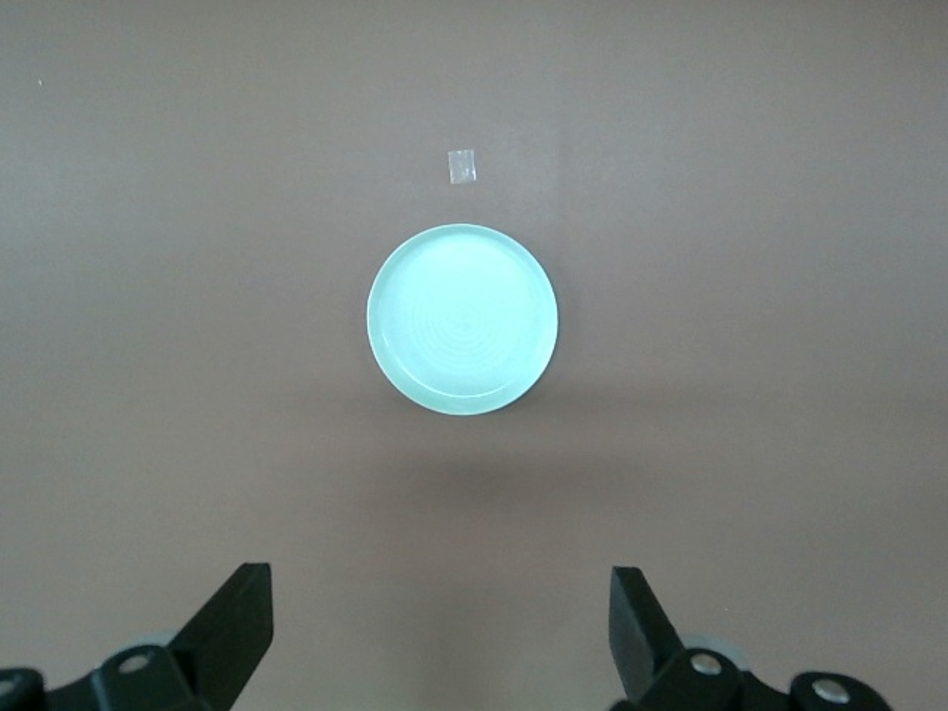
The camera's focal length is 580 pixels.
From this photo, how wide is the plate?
185 mm
